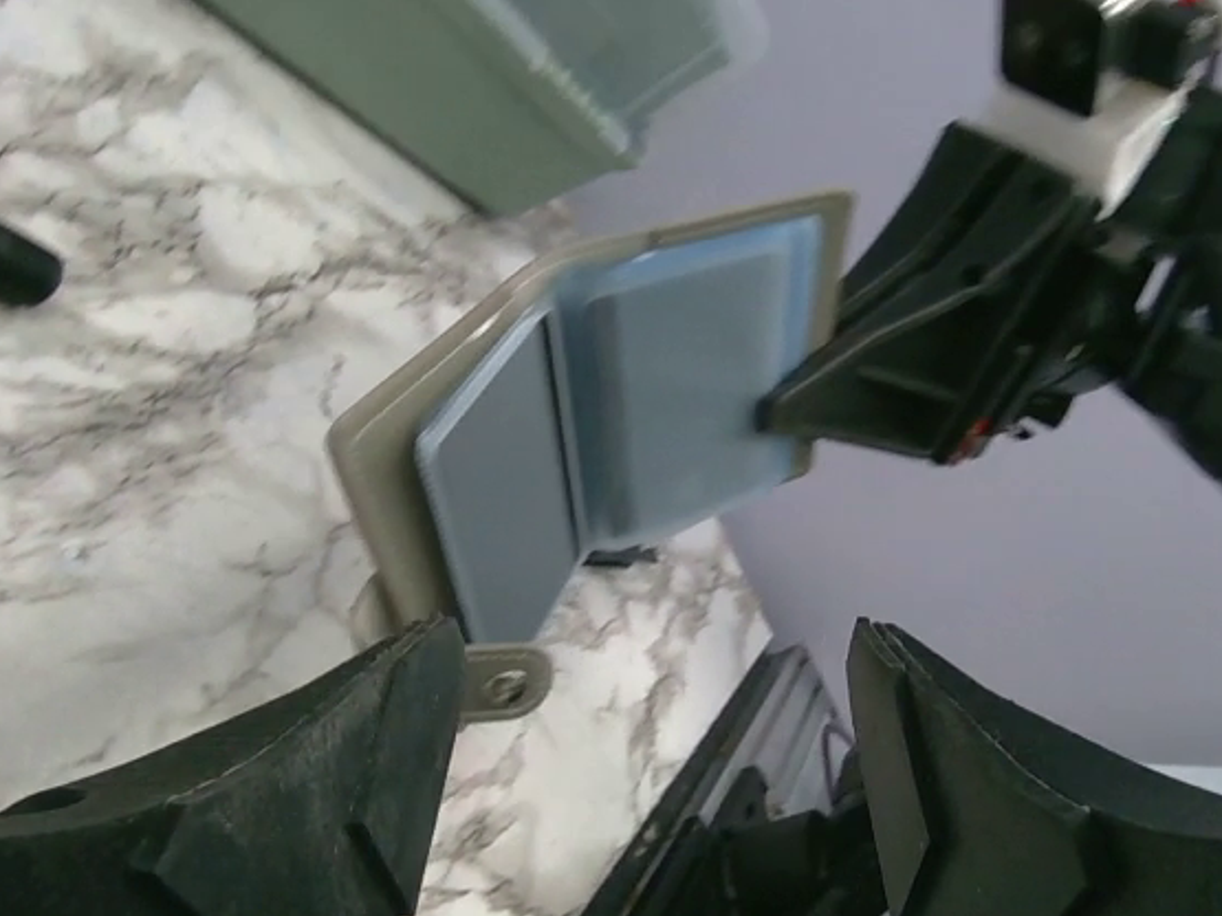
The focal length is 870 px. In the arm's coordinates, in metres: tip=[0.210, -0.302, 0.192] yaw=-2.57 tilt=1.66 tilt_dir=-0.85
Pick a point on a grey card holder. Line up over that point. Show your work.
Grey card holder: pixel (575, 421)
Where the gripper would land: (49, 906)
Gap right in the image ~ 0.001 m
Gap up in the image ~ 0.093 m
Image right, in the arm's axes = (cos(yaw), sin(yaw)) = (cos(-2.57), sin(-2.57)) = (-0.841, -0.541)
Image up, in the arm's axes = (-sin(yaw), cos(yaw)) = (0.541, -0.841)
Move = gap right * image right + gap up * image up = 0.001 * (-0.841, -0.541) + 0.093 * (0.541, -0.841) = (0.049, -0.079) m
Goal = tip + move = (0.210, -0.302) + (0.049, -0.079) = (0.259, -0.381) m
Length of the move = sqrt(0.049**2 + (-0.079)**2) = 0.093 m
Already lined up (within 0.02 m)? 0.093 >= 0.02, so no
